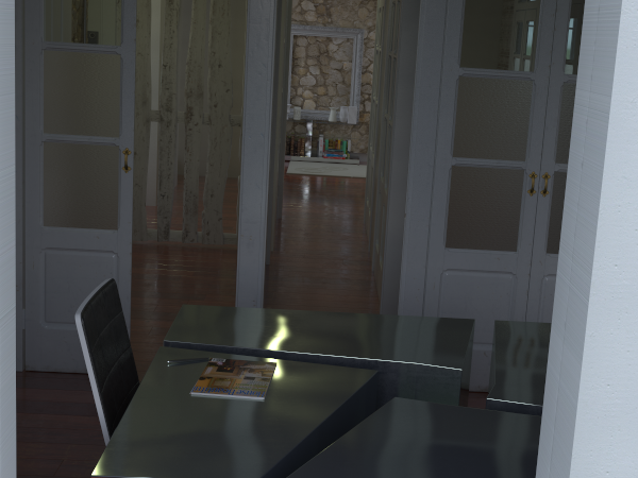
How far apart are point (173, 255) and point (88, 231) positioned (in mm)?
2608

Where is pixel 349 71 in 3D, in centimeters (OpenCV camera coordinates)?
(41, -228, 1271)

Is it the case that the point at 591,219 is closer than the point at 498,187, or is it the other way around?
the point at 591,219

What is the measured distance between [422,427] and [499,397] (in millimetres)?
365

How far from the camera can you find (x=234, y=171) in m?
11.0

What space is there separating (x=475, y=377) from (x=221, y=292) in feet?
7.02

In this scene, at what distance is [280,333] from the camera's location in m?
3.44

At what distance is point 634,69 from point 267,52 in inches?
117

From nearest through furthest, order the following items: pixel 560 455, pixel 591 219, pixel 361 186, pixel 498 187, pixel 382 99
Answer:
pixel 591 219
pixel 560 455
pixel 498 187
pixel 382 99
pixel 361 186

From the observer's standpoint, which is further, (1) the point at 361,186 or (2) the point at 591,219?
(1) the point at 361,186

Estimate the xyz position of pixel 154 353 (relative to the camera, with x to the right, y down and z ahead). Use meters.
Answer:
(-0.87, 0.61, 5.09)

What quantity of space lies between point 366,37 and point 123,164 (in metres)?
8.57

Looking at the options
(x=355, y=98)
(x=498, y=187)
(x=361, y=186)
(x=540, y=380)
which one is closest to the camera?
(x=540, y=380)

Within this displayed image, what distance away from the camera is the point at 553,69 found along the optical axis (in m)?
4.40

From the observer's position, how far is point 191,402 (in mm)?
2784

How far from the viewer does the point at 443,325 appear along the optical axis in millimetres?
3625

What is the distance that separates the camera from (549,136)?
4.47 metres

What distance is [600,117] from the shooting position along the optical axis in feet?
4.71

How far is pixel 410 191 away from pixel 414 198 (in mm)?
35

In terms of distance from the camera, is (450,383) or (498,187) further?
(498,187)

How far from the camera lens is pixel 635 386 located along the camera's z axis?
1.70 metres

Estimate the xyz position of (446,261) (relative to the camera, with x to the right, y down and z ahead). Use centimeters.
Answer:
(63, 11, 461)

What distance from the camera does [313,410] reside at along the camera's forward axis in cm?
276
